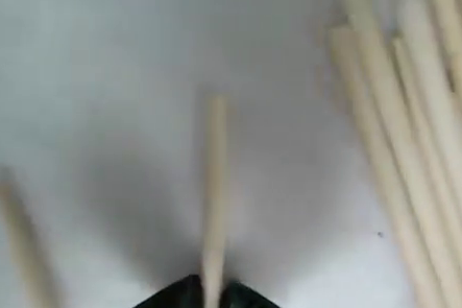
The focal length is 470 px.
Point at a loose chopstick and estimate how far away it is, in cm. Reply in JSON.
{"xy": [30, 257], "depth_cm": 14.8}
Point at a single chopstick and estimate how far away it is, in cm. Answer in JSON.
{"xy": [215, 184], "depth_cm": 13.9}
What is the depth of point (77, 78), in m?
0.13
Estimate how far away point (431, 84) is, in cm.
12.7
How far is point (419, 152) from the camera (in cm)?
13.3
